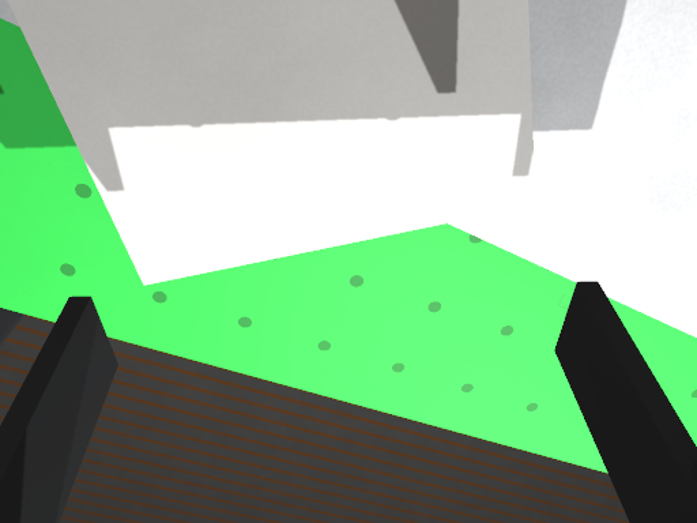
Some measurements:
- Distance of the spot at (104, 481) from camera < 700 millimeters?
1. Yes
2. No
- 2. No
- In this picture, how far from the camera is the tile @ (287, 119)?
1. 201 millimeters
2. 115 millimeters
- 2. 115 millimeters
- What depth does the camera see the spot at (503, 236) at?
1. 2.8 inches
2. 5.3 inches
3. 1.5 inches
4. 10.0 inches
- 2. 5.3 inches
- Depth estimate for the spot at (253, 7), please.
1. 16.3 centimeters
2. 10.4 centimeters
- 2. 10.4 centimeters
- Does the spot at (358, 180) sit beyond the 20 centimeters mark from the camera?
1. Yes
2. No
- 2. No
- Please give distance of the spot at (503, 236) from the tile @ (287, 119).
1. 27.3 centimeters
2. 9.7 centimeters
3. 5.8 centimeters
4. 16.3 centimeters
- 3. 5.8 centimeters
